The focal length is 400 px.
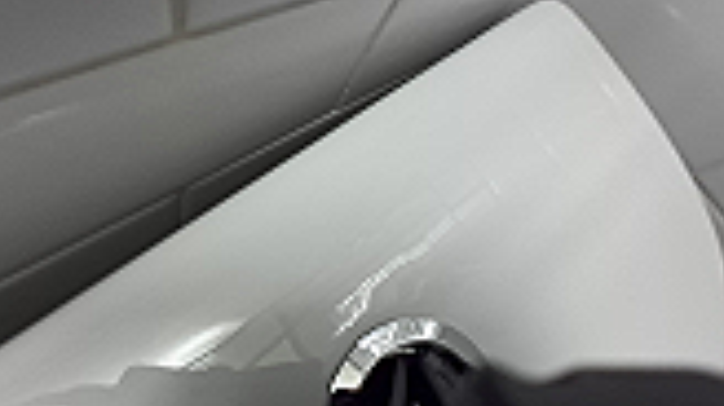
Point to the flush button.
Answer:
(399, 355)

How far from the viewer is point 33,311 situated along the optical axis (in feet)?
0.481

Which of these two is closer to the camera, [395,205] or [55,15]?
[55,15]

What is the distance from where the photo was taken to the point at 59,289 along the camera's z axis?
148 millimetres

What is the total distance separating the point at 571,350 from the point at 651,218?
0.295 ft

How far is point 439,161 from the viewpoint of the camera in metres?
0.166

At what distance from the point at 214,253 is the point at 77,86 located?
0.193 ft

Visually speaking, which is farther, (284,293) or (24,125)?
(284,293)

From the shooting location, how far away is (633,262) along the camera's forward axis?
0.180m

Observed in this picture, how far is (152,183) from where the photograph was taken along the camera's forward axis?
0.445ft

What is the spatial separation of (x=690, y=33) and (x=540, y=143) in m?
0.145

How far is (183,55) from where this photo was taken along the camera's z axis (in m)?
0.096

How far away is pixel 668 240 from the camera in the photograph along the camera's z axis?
19.3 cm

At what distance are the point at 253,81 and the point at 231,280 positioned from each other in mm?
63

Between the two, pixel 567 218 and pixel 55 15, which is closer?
pixel 55 15

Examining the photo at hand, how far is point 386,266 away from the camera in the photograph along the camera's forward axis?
0.456ft

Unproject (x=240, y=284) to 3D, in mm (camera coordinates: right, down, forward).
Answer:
(-38, 25, 121)

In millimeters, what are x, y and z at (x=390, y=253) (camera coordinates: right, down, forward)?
(10, 18, 142)
